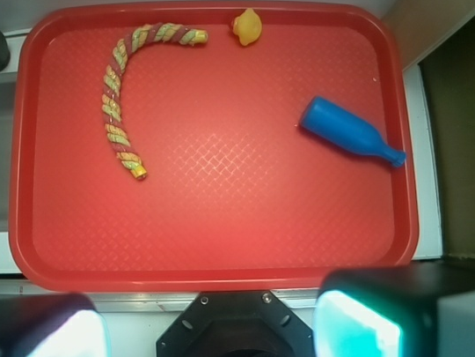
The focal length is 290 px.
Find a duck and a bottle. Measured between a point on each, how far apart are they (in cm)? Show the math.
Duck: pixel (246, 26), depth ≈ 29.3 cm
Bottle: pixel (350, 131), depth ≈ 27.9 cm
Difference in the image plane ≈ 15.1 cm
Depth difference = 29.3 − 27.9 = 1.4 cm
Straight-line distance = √(difference in the image plane² + depth difference²) = √(15.1² + 1.4²) = 15.2 cm
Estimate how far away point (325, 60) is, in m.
0.31
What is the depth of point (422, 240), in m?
0.30
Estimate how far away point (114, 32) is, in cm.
30.9
